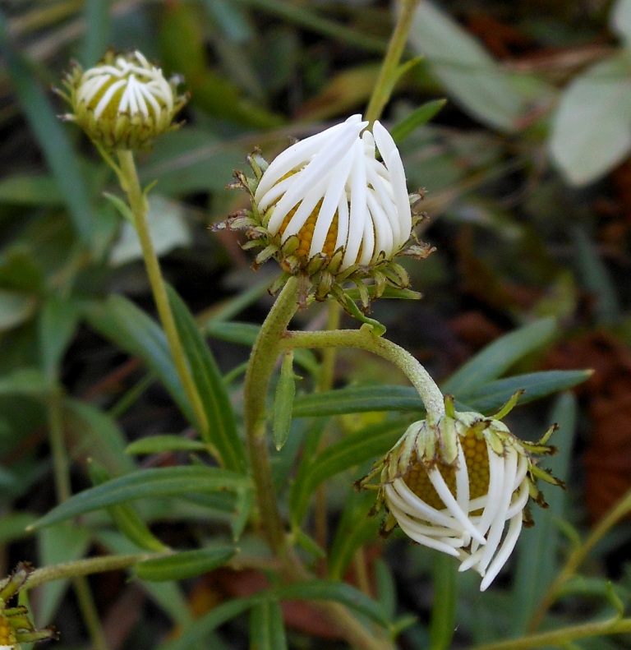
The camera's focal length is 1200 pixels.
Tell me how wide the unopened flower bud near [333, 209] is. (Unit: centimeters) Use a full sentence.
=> The real-world width of the unopened flower bud near [333, 209] is close to 1.9 cm.
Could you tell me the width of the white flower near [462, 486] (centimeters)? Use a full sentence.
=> For the white flower near [462, 486], the width is 1.8 cm.
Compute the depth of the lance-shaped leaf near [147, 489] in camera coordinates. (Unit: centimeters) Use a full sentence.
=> In this image, the depth of the lance-shaped leaf near [147, 489] is roughly 14.9 cm.
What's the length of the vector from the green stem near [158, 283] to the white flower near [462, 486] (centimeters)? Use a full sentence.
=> Taking depth into account, the green stem near [158, 283] and the white flower near [462, 486] are 5.5 cm apart.
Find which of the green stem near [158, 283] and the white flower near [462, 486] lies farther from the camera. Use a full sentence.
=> Of the green stem near [158, 283] and the white flower near [462, 486], the camera is farther from the green stem.
